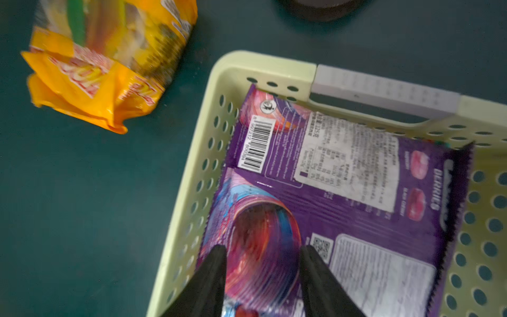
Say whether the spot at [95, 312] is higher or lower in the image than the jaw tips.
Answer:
lower
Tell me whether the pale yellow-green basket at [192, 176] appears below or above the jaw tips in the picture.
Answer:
above
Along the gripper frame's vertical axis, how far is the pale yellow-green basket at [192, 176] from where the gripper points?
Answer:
22mm up
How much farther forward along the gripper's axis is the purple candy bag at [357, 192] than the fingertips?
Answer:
27mm
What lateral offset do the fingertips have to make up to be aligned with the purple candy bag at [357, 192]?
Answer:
60mm right
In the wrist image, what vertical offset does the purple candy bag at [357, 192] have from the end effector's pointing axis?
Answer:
19mm up
